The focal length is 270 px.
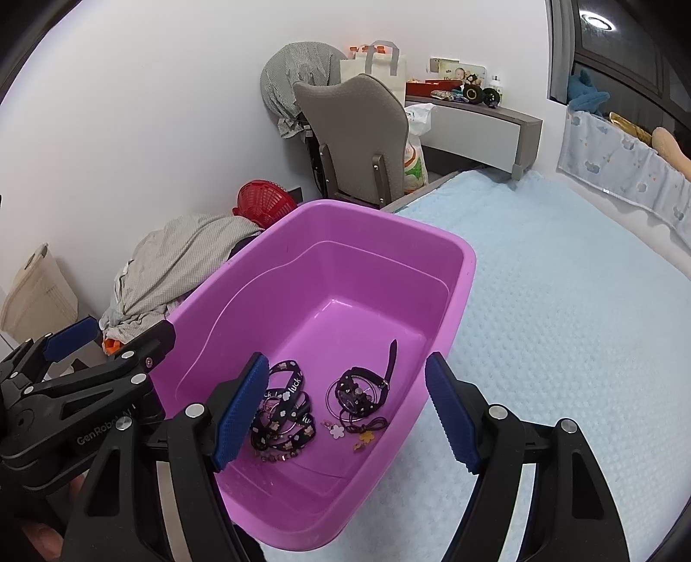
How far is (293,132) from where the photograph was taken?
3.218ft

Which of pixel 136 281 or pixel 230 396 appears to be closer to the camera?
pixel 230 396

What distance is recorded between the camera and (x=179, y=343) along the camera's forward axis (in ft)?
0.819

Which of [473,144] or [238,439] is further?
[473,144]

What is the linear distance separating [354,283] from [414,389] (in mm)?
274

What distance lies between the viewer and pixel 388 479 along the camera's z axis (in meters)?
0.277

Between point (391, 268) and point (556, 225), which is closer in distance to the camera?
point (391, 268)

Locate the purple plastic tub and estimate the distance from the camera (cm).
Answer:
(469, 264), 26.5 cm

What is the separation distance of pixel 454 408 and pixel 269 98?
1.273 metres

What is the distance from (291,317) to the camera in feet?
1.374

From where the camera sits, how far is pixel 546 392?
31.7 cm

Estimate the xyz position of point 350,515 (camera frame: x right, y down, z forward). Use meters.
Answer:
(0.002, 0.139, 0.125)

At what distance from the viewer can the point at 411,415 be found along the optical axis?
0.168 metres

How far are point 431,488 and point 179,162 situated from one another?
127.9 cm

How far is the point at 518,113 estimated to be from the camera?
74.2cm

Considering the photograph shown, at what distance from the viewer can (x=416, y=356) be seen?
15.54 inches

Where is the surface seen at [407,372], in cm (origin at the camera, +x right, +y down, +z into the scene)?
(9.1, 11.6, 37.8)

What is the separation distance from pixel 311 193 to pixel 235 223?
67.3 cm
